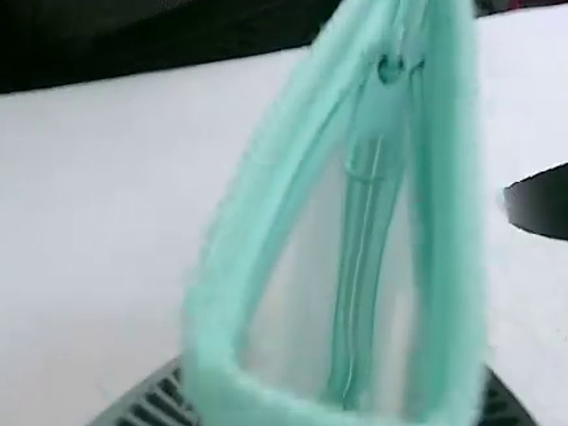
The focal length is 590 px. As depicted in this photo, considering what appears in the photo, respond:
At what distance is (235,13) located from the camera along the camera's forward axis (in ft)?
2.07

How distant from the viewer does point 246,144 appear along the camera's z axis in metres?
0.41

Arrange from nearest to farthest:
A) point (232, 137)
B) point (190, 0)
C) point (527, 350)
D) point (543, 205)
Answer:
point (543, 205)
point (527, 350)
point (232, 137)
point (190, 0)

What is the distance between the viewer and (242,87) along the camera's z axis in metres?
0.46

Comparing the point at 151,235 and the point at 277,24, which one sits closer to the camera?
the point at 151,235

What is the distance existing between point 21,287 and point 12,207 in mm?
67

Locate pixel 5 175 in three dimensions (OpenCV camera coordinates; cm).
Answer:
(-18.4, -2.4, 38.9)

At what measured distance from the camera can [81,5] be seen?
22.92 inches

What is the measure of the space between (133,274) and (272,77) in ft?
0.69

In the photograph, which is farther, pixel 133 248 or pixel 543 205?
pixel 133 248

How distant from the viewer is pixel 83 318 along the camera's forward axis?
0.31 metres

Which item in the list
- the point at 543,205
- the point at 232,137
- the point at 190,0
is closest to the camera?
the point at 543,205

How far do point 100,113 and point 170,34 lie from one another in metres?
0.23

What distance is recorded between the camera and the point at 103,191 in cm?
37.8

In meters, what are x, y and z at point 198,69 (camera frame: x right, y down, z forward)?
(-0.069, -0.115, 0.473)

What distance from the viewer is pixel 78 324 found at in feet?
1.01

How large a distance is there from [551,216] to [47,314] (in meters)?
0.26

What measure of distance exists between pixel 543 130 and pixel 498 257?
0.435 ft

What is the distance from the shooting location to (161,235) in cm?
35.1

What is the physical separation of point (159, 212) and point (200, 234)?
3.4cm

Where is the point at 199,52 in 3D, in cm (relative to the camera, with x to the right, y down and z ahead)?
(-9.0, -17.1, 63.1)

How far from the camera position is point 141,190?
14.91 inches

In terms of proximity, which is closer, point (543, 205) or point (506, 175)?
point (543, 205)
